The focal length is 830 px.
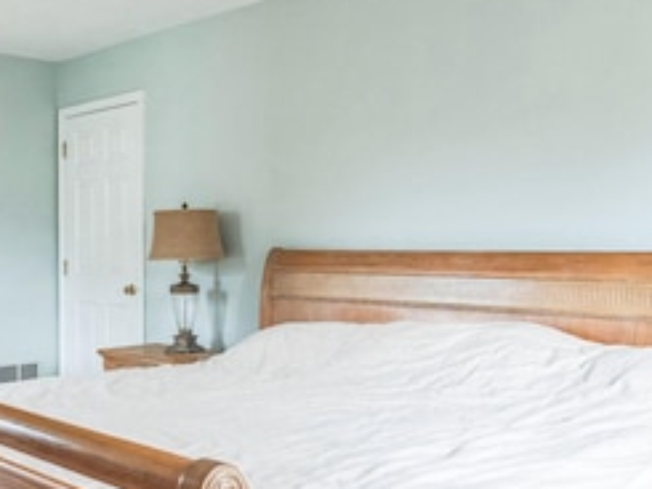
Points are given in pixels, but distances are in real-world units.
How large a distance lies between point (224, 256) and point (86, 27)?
1524mm

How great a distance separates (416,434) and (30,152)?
3726mm

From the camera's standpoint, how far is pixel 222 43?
14.4 ft

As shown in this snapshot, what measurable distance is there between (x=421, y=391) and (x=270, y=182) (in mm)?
1648

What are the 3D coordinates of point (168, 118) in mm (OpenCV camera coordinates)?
(-889, -711, 4590)

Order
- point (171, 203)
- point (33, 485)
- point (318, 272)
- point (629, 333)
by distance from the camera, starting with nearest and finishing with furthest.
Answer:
point (33, 485)
point (629, 333)
point (318, 272)
point (171, 203)

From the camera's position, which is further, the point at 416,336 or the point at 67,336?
the point at 67,336

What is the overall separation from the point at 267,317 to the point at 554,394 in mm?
1569

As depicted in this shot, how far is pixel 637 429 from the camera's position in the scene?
237 cm

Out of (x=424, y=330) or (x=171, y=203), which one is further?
(x=171, y=203)

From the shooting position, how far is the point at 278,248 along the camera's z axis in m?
4.05

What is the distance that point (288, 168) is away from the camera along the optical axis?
4090mm

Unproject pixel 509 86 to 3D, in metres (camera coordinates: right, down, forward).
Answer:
(0.67, -0.60, 3.45)

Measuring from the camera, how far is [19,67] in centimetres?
507

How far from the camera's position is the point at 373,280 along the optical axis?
11.9 feet

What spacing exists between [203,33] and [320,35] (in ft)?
2.61

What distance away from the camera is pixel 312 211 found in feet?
13.1

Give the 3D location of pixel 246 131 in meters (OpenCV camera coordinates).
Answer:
(-0.42, -0.58, 4.25)

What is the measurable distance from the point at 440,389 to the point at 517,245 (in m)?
0.80

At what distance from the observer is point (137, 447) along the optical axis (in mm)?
1082

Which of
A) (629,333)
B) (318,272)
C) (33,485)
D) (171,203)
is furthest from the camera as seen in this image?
(171,203)

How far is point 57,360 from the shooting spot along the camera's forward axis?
205 inches

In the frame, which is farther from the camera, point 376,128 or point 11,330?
point 11,330
